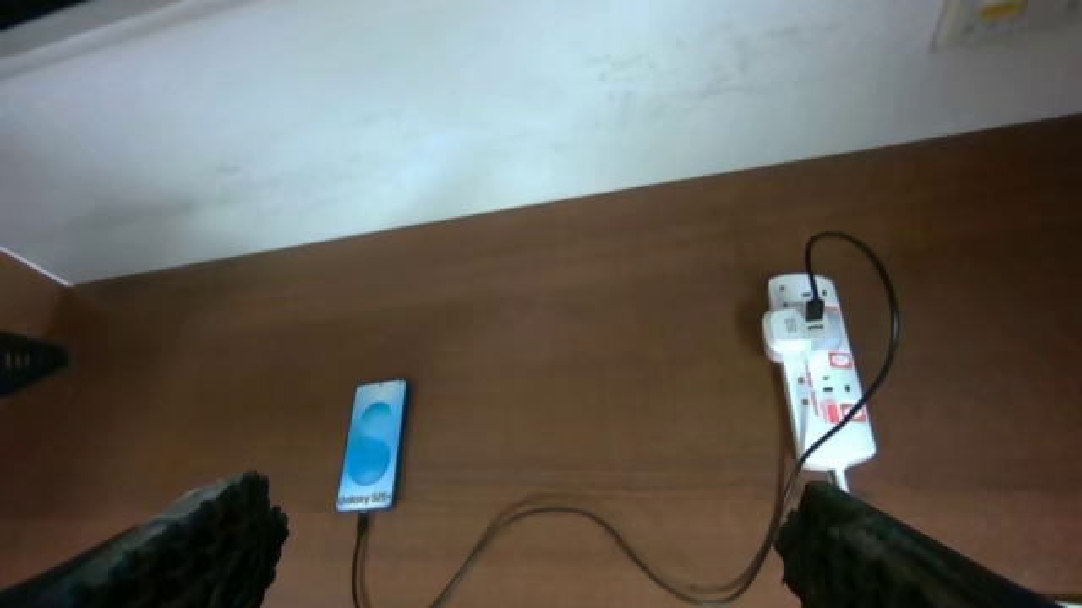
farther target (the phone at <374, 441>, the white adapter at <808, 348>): The phone.
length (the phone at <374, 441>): 15.6 centimeters.
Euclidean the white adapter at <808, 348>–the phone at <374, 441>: 49.2 centimeters.
